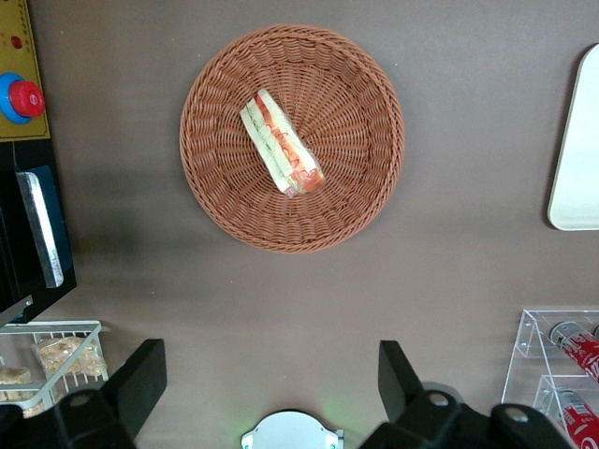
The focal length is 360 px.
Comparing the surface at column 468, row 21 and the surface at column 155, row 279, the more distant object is the surface at column 155, row 279.
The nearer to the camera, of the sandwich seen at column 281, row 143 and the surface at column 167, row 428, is the sandwich seen at column 281, row 143.
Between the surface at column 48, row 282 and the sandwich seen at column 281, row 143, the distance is 0.36 metres.
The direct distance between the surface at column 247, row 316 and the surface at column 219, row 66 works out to 0.39 metres.
